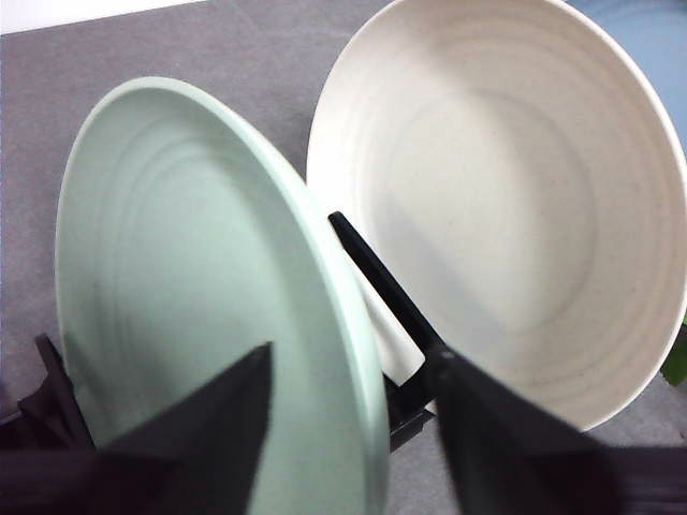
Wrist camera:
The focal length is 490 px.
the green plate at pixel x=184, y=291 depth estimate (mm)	207
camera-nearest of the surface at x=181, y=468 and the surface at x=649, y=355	surface at x=181, y=468
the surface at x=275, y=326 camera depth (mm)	171
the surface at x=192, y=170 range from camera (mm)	186
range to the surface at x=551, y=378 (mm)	212
